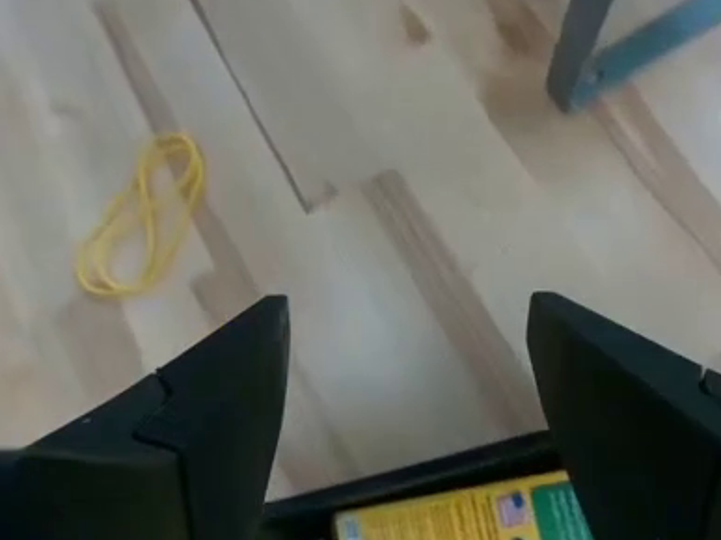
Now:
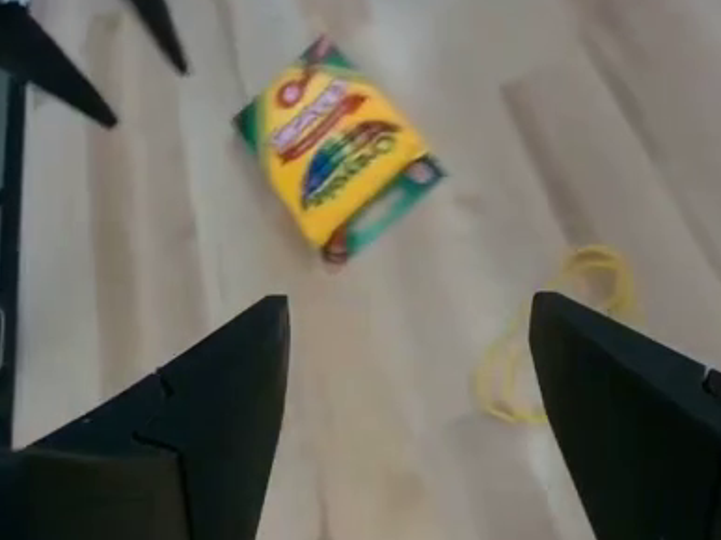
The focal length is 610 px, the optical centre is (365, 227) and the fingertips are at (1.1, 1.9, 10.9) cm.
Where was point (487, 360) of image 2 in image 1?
[87, 246]
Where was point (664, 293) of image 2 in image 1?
[226, 164]
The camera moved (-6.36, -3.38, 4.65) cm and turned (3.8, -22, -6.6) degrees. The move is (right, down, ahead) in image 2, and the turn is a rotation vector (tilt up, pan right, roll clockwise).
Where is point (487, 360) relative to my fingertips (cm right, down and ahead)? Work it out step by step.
In image 1: (87, 246)
Lens distortion: small
With the camera's turn undone = (87, 246) rotated by (-3.8, 22, 6.6) degrees = (335, 267)
Shift in x = 335 - 487 = -152 px
Pixels from centre = 335 - 365 = -30 px
Depth = (focal length * move right - pixels from centre * move ahead) / shift = (610 * (-6.36) - (-30) * 4.65) / (-152) = (-3879.6 - (-139.5)) / (-152) = -3740.1 / (-152) = 24.6 cm
Right of the camera = (x - centre x) * depth / focal length = (487 - 365) * 24.6 / 610 = 4.9 cm
Down from the camera = (y - centre y) * depth / focal length = (360 - 227) * 24.6 / 610 = 5.4 cm
From the fingertips = (right, down, depth) - fingertips = (4.9, 5.4, 24.6) - (1.1, 1.9, 10.9) = (3.8, 3.5, 13.7) cm
Between the fingers? no
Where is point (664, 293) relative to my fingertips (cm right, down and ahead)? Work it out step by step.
In image 1: (226, 164)
Lens distortion: small
With the camera's turn undone = (226, 164) rotated by (-3.8, 22, 6.6) degrees = (469, 204)
Shift in x = 469 - 664 = -195 px
Pixels from centre = 469 - 365 = 104 px
Depth = (focal length * move right - pixels from centre * move ahead) / shift = (610 * (-6.36) - 104 * 4.65) / (-195) = (-3879.6 - 483.6) / (-195) = -4363.2 / (-195) = 22.4 cm
Right of the camera = (x - centre x) * depth / focal length = (664 - 365) * 22.4 / 610 = 11.0 cm
Down from the camera = (y - centre y) * depth / focal length = (293 - 227) * 22.4 / 610 = 2.4 cm
From the fingertips = (right, down, depth) - fingertips = (11.0, 2.4, 22.4) - (1.1, 1.9, 10.9) = (9.9, 0.5, 11.5) cm
Between the fingers? no
